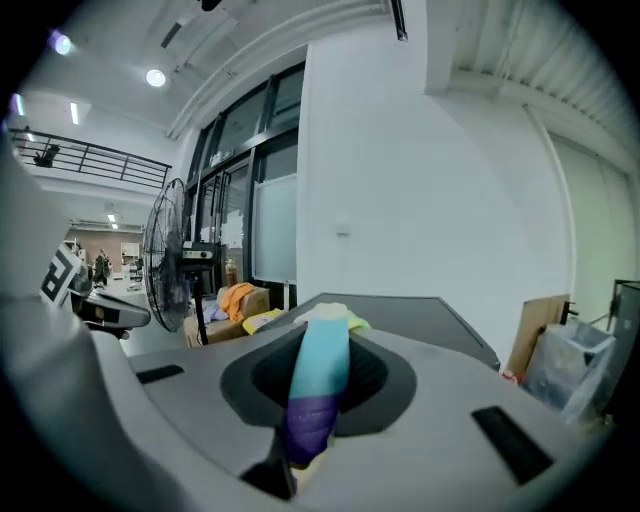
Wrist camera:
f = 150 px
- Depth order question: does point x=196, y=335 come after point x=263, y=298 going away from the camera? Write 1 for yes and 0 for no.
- 0
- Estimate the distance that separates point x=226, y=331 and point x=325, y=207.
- approximately 124.8 cm
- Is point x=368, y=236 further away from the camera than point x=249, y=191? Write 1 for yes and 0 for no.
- 0
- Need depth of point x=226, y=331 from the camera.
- approximately 100.7 cm
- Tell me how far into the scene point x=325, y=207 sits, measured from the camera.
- approximately 109.9 cm
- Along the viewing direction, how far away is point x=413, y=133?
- approximately 82.4 cm
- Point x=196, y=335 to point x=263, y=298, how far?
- approximately 69.1 cm
